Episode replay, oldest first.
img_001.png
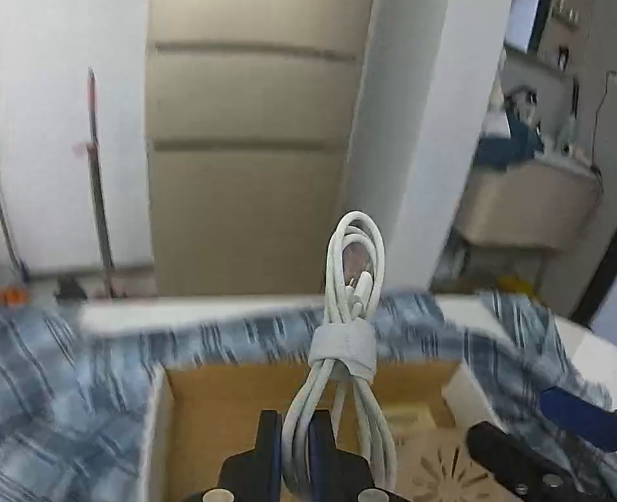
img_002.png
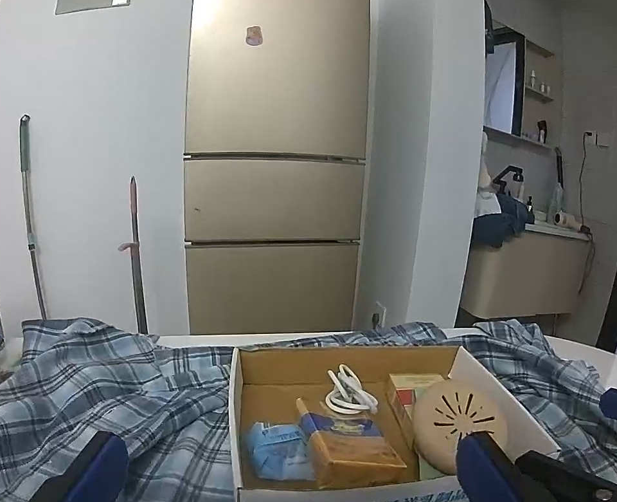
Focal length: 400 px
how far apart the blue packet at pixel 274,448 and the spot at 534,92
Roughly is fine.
8 ft
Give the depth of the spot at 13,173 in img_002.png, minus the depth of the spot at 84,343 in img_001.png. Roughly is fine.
3 ft
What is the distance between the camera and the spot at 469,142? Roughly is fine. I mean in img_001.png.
4 ft
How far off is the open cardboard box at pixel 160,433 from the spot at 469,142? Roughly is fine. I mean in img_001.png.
4 ft
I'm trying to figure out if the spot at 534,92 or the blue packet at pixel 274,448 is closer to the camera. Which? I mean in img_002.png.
The blue packet at pixel 274,448
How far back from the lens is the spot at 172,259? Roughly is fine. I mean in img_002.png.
5 ft
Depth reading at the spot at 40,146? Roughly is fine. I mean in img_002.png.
4 ft
